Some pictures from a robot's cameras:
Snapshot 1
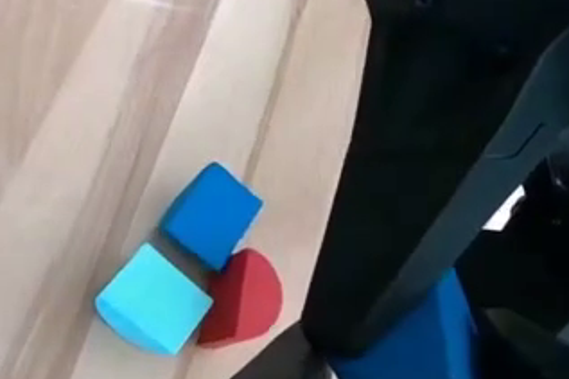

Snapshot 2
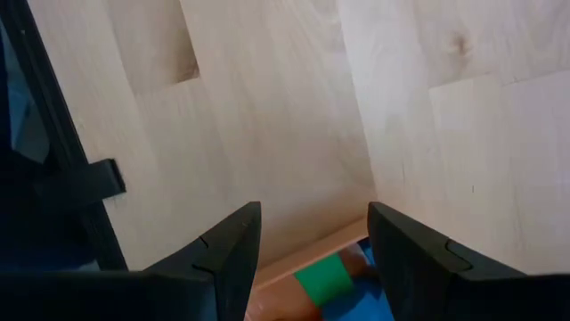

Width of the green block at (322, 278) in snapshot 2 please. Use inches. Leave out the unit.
1.1

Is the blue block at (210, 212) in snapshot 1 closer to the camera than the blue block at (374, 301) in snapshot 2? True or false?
false

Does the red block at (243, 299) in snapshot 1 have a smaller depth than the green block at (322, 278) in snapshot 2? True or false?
false

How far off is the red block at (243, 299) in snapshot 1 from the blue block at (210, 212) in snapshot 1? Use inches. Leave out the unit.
1.5

